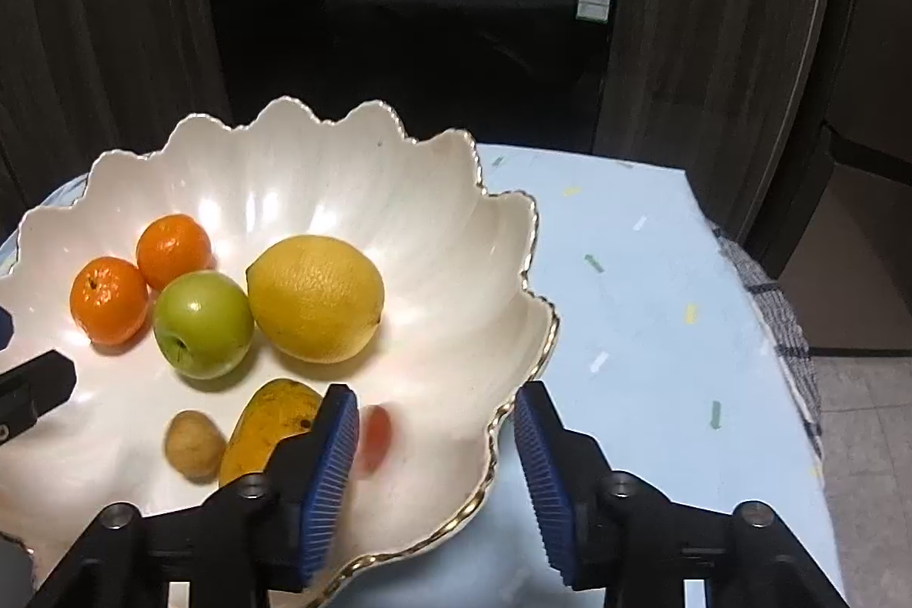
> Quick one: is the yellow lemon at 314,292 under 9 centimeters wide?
Yes
